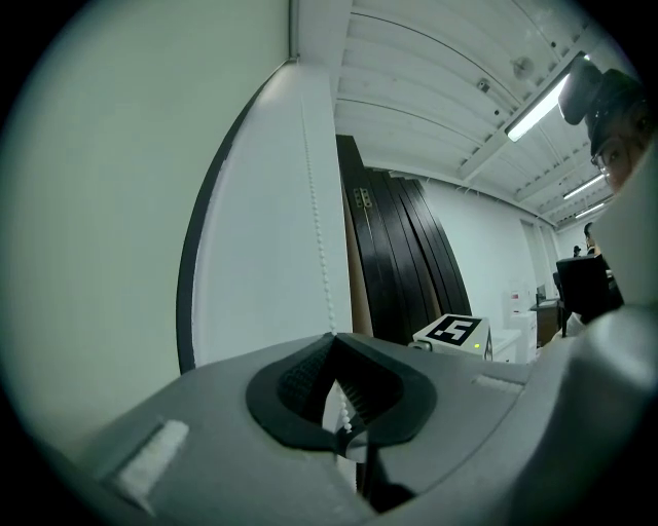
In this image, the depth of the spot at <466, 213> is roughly 1.72 meters.
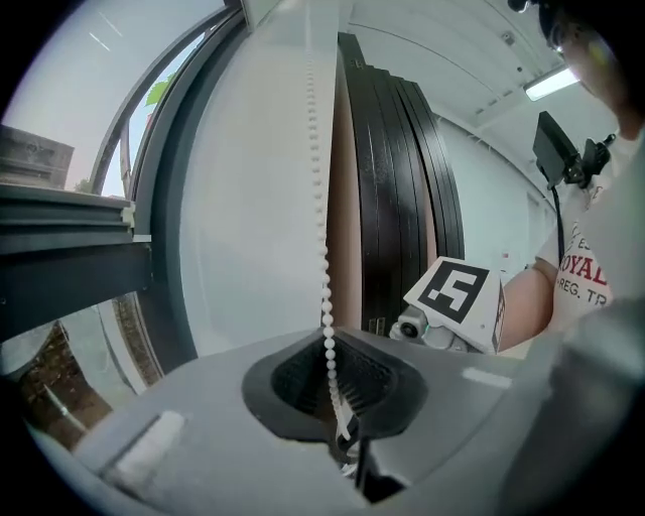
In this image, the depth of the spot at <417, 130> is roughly 0.38 meters.
